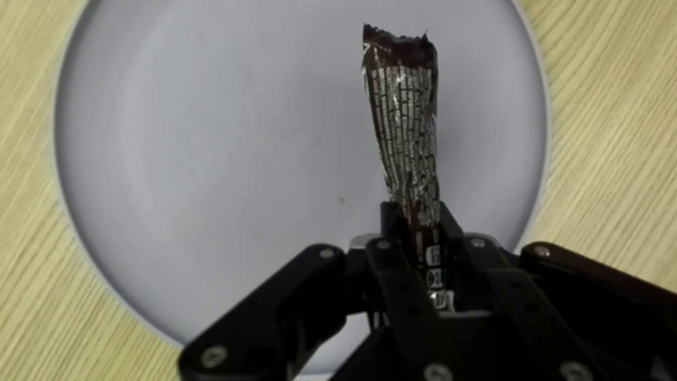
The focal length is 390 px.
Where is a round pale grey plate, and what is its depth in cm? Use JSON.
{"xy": [217, 150], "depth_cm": 22.2}
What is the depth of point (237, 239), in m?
0.22
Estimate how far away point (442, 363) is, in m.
0.07
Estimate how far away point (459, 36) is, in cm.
21.5
